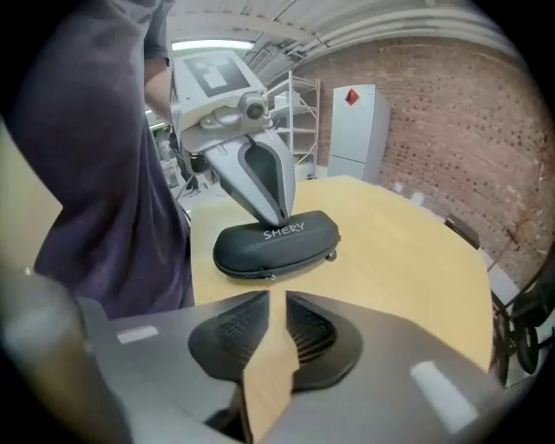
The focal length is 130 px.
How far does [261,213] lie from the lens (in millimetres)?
126

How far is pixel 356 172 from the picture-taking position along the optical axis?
1.283 m

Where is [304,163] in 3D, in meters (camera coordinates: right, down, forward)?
(0.550, -1.215, 2.459)

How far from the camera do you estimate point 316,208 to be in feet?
0.942

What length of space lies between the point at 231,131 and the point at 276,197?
81 millimetres

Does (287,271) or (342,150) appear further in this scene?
(342,150)

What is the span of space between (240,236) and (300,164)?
8.066ft

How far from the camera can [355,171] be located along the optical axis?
1.287 meters

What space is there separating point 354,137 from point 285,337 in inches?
65.75

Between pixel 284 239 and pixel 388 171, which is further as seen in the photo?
pixel 388 171

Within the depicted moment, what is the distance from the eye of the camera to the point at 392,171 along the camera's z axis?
1314 millimetres

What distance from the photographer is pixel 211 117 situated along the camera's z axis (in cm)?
9.2

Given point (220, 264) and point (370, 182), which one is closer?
point (220, 264)

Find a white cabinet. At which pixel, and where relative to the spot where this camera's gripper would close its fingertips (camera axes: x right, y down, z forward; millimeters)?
[355, 130], offset (826, -1040, 983)

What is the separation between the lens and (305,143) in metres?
2.407

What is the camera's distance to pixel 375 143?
1.099 metres

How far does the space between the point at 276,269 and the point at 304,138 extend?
9.605 ft

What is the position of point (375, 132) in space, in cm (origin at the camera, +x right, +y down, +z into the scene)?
(102.1, -95.3, 100.2)

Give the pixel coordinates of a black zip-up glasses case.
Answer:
(275, 242)
